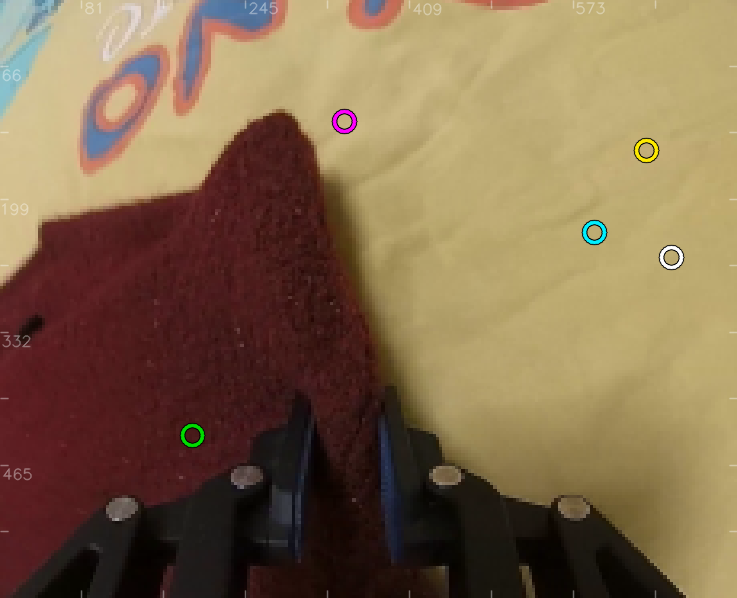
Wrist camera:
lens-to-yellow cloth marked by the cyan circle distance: 13.1 cm
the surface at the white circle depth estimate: 12.1 cm
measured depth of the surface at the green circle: 13.4 cm
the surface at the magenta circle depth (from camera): 16.5 cm
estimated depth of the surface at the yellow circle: 13.2 cm
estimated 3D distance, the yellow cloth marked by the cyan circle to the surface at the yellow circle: 4.9 cm
